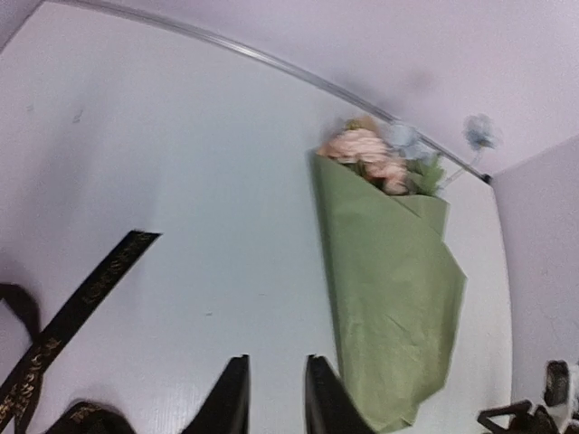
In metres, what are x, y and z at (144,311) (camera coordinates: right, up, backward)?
(-0.130, -0.095, -0.262)

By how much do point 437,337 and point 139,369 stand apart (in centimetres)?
38.4

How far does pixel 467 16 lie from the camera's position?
14.01 inches

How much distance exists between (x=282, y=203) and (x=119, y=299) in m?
0.217

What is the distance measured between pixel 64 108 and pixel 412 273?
1.553 ft

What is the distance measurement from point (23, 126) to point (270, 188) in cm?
30.5

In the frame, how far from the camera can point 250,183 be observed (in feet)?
1.193

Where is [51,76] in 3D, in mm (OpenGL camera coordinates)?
(-276, 162, -272)

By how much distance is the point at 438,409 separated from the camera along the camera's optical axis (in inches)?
15.95

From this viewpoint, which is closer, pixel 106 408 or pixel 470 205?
pixel 106 408

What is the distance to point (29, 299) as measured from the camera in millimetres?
208

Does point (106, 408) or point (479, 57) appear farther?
point (479, 57)

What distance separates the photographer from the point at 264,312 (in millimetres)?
322

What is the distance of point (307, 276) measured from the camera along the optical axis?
36.2 cm

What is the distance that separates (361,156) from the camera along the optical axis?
0.399m

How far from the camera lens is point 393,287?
0.366 m

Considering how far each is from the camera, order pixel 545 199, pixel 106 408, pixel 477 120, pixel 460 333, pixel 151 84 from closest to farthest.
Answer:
1. pixel 106 408
2. pixel 151 84
3. pixel 477 120
4. pixel 460 333
5. pixel 545 199

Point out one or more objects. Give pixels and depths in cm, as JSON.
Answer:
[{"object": "ribbon", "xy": [99, 282], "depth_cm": 24.9}]
